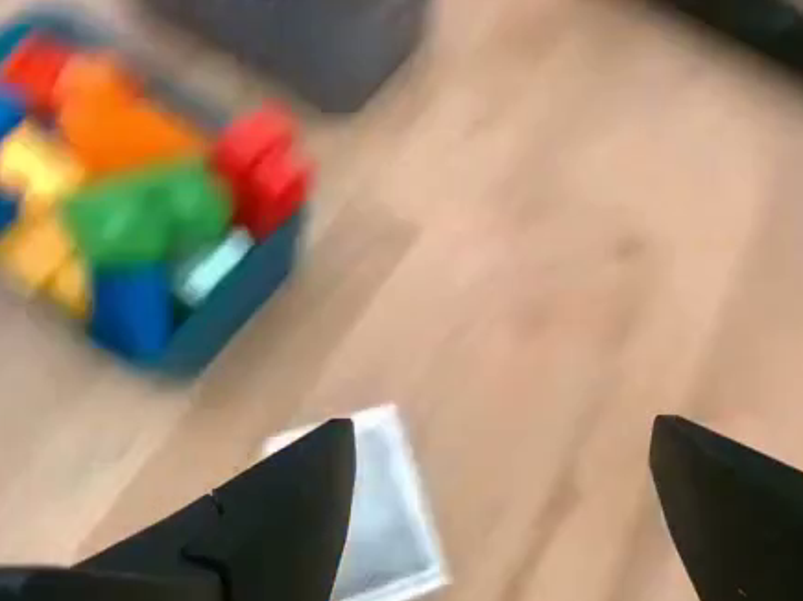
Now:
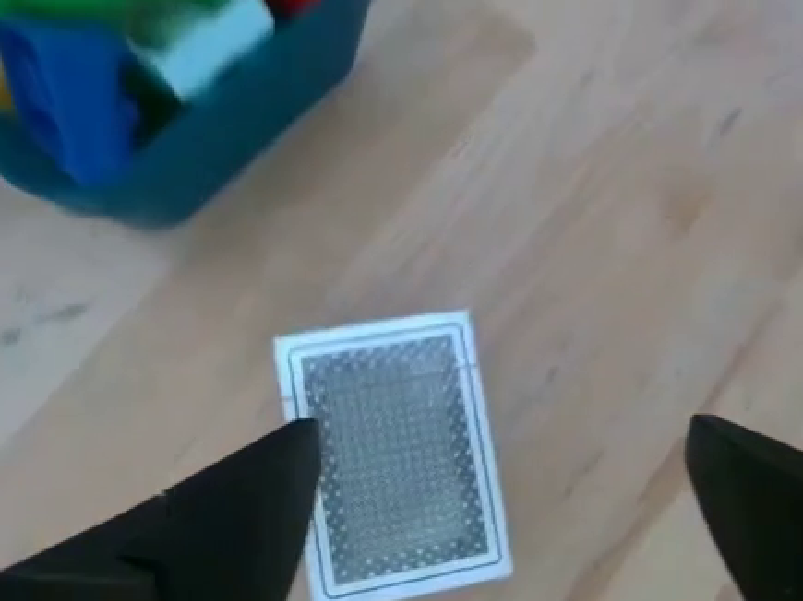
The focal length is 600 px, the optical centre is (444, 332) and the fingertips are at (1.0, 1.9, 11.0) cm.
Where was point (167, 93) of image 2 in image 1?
[185, 305]
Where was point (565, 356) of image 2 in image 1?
[469, 433]
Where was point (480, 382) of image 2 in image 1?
[412, 454]
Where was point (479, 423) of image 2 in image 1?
[413, 482]
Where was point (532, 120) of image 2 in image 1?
[421, 281]
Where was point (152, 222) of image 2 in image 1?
[177, 380]
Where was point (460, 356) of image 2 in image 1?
[392, 441]
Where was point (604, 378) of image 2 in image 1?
[498, 444]
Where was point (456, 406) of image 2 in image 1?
[395, 472]
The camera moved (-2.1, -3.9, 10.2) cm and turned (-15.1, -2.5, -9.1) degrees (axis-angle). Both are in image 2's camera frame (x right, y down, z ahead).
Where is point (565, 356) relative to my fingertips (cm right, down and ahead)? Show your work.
Match in image 1: (469, 433)
Lens distortion: small
Without the rotation = (469, 433) rotated by (15.1, 2.5, 9.1) degrees = (491, 279)
Disparity in y = 279 - 356 = -77 px
Pixels from centre = 279 - 332 = -53 px
Depth = (focal length · move down - pixels from centre · move ahead) / disparity = (600 · (-3.9) - (-53) · 10.2) / (-77) = (-2340 - (-540.6)) / (-77) = -1799.4 / (-77) = 23.4 cm
Right of the camera = (x - centre x) · depth / focal length = (565 - 444) · 23.4 / 600 = 4.7 cm
Down from the camera = (y - centre y) · depth / focal length = (356 - 332) · 23.4 / 600 = 0.9 cm
From the fingertips = (right, down, depth) - fingertips = (4.7, 0.9, 23.4) - (1.0, 1.9, 11.0) = (3.7, -1.0, 12.4) cm
Would closing now pinch that exact spot? no
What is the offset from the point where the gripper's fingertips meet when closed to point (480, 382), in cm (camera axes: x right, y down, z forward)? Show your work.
Match in image 1: (412, 454)
Lens distortion: small
Without the rotation = (412, 454) rotated by (15.1, 2.5, 9.1) degrees = (432, 290)
Disparity in y = 290 - 382 = -92 px
Pixels from centre = 290 - 332 = -42 px
Depth = (focal length · move down - pixels from centre · move ahead) / disparity = (600 · (-3.9) - (-42) · 10.2) / (-92) = (-2340 - (-428.4)) / (-92) = -1911.6 / (-92) = 20.8 cm
Right of the camera = (x - centre x) · depth / focal length = (480 - 444) · 20.8 / 600 = 1.2 cm
Down from the camera = (y - centre y) · depth / focal length = (382 - 332) · 20.8 / 600 = 1.7 cm
From the fingertips = (right, down, depth) - fingertips = (1.2, 1.7, 20.8) - (1.0, 1.9, 11.0) = (0.2, -0.2, 9.8) cm
Would closing now pinch that exact spot? no
